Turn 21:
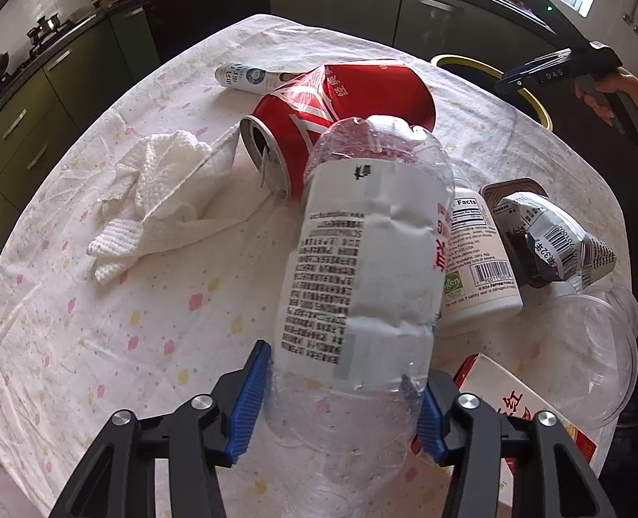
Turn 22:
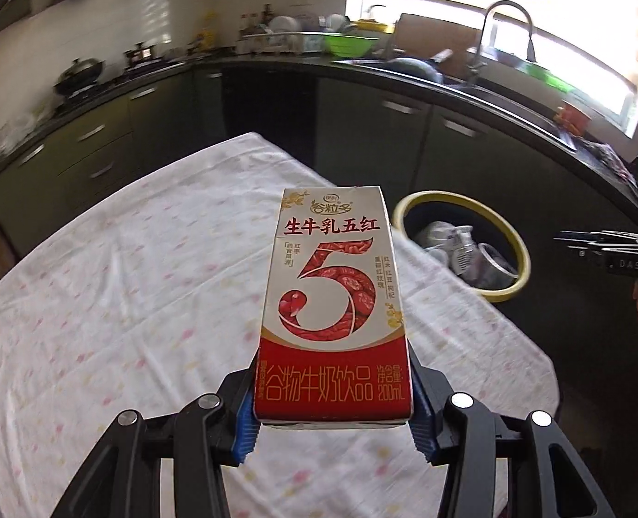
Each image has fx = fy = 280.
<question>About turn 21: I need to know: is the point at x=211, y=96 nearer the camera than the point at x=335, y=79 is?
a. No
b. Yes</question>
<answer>a</answer>
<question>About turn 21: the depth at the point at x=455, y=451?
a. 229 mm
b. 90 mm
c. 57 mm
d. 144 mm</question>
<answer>c</answer>
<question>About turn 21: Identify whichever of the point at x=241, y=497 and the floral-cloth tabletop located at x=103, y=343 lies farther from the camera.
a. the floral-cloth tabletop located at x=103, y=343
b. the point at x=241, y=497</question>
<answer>a</answer>
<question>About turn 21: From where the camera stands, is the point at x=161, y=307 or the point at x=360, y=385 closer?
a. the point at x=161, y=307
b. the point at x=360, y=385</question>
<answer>b</answer>
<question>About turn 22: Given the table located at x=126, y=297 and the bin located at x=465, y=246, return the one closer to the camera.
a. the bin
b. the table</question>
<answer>b</answer>
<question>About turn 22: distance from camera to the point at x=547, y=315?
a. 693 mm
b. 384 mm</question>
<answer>a</answer>
